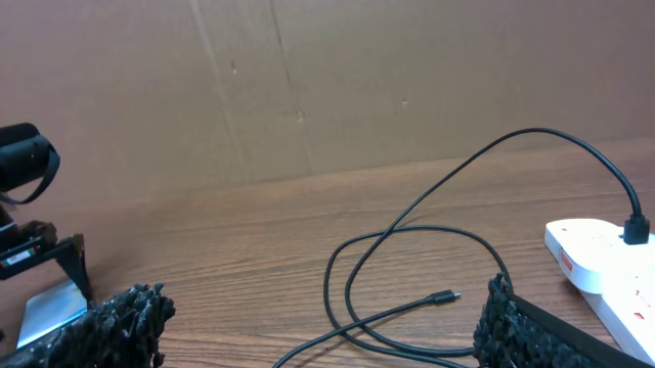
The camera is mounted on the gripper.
How distant is the white adapter near (608, 267) from the gripper fingertips? Tell me briefly.
Answer: About 0.266 m from the white adapter near (608, 267).
